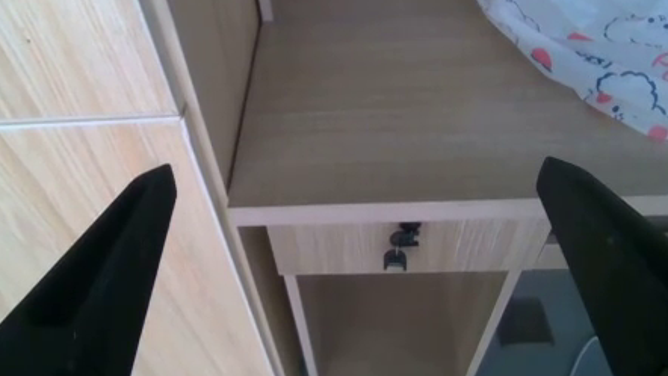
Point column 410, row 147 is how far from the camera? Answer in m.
Close to 0.501 meters.
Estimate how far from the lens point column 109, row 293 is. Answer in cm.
Around 8.9 centimeters.
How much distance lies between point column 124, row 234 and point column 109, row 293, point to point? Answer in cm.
roughly 1.4 centimeters
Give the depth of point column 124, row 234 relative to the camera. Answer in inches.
That's 3.9 inches.
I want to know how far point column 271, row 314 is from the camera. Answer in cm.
Around 66.1 centimeters.
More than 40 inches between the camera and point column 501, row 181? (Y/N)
N
